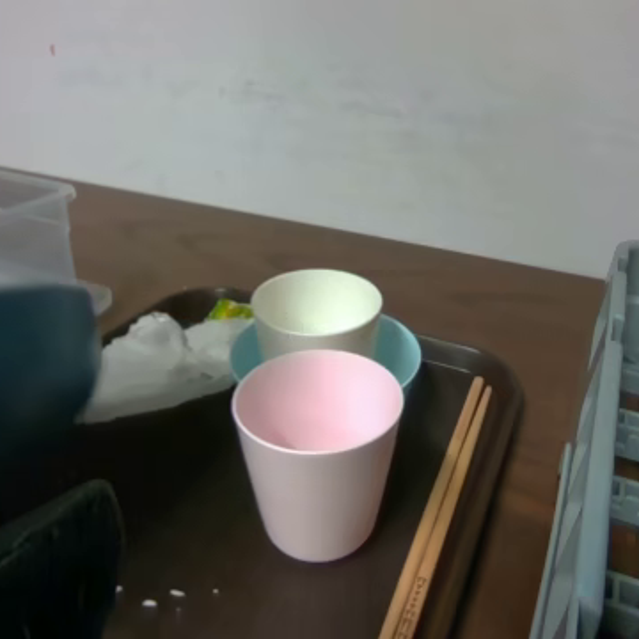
1. Hand placement for shoving the white cup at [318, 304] toward the gripper: right or left side of it, from the camera's view?
[A] left
[B] right
[A] left
2. If you were moving the black tray at [164, 453] instead, would you move it right or left, as the camera sees it, to put it dead centre?
[A] left
[B] right
[B] right
3. If the white cup slid straight toward the gripper, which way would it move across this image, right or left?
[A] left
[B] right
[B] right
